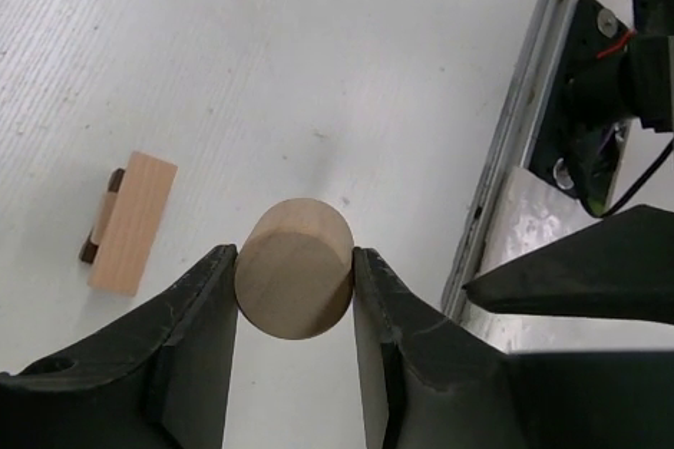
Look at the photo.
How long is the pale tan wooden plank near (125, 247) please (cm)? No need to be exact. approx. 7 centimeters
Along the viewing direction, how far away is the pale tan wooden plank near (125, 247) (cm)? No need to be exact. approx. 30 centimeters
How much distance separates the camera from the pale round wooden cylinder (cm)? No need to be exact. approx. 13 centimeters
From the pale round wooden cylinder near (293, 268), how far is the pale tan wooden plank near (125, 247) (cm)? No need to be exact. approx. 19 centimeters
